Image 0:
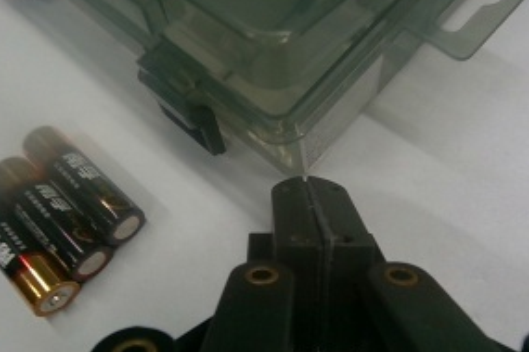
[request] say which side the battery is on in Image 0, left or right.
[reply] Left.
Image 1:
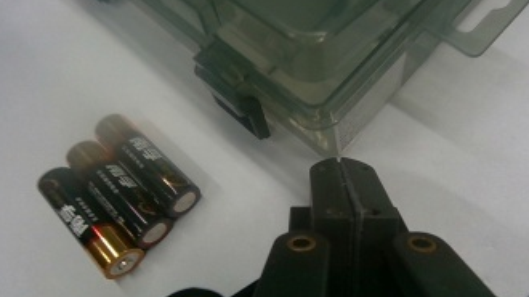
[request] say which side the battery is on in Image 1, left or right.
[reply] Left.
